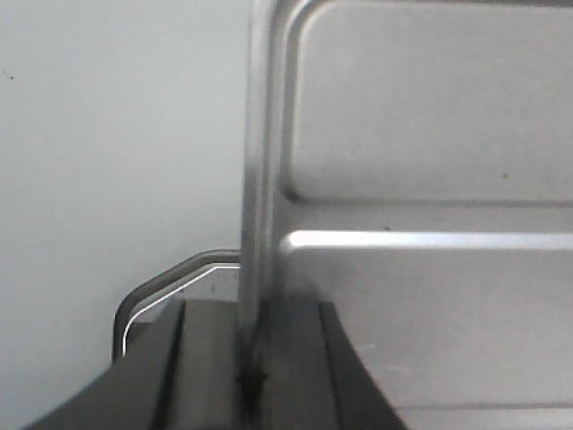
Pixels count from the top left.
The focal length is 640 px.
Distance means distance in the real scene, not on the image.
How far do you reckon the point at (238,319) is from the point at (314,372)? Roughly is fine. As the crow flies, the point at (238,319) to the point at (314,372) is 1 in.
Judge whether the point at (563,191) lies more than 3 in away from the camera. yep
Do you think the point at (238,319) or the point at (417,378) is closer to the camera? Measured from the camera, the closer of the point at (238,319) and the point at (417,378) is the point at (238,319).
